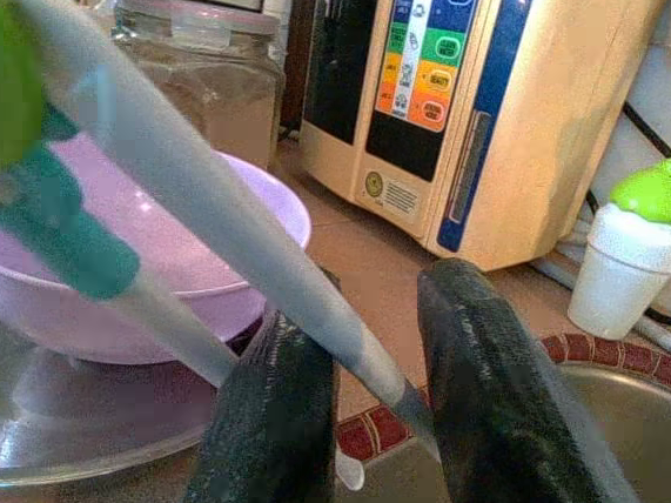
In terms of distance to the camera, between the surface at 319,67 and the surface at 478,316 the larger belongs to the surface at 319,67.
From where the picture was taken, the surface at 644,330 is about 29 centimeters away.
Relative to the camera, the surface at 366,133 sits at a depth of 34 centimeters.
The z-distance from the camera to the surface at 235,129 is 34 centimeters.
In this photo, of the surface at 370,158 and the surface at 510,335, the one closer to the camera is the surface at 510,335.
